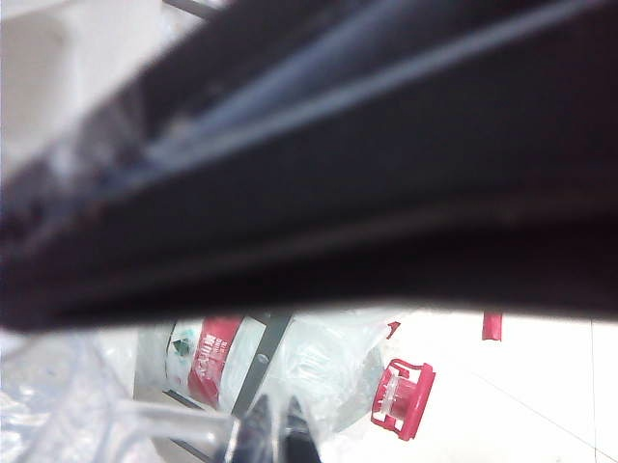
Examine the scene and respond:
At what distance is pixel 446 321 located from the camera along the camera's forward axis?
1.143 m

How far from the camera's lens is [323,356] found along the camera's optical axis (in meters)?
0.623

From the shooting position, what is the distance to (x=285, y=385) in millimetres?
595

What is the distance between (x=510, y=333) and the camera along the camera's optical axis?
1183 millimetres

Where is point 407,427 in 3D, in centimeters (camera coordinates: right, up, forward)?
(12.0, -26.0, 58.5)

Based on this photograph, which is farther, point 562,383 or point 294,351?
point 562,383

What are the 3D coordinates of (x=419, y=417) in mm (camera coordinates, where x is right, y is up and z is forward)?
(137, -248, 590)

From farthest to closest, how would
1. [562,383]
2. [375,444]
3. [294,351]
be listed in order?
[562,383] > [375,444] > [294,351]

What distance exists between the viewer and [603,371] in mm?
1181

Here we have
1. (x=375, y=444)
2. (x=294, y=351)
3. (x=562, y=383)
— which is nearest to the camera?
(x=294, y=351)

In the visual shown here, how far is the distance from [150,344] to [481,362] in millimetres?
787

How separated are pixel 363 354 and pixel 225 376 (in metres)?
0.201

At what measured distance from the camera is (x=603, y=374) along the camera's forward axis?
3.855 ft

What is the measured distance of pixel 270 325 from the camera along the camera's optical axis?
429mm

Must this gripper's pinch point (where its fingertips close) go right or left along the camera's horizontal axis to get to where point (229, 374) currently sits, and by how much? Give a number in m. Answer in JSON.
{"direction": "left", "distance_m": 0.116}

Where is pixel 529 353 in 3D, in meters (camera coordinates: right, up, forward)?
(0.554, -0.316, 1.150)

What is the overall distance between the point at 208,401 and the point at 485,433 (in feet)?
2.023

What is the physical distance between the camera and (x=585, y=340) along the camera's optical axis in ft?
4.112

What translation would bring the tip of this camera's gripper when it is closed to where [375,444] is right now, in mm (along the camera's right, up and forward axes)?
(121, -373, 760)

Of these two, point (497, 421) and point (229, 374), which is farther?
point (497, 421)

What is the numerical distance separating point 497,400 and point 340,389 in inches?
23.02

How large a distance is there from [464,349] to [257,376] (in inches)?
29.71

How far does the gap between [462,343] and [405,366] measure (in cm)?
49.0

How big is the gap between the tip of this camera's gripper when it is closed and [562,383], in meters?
1.240

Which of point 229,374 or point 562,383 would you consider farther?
point 562,383

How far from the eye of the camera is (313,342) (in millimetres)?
630
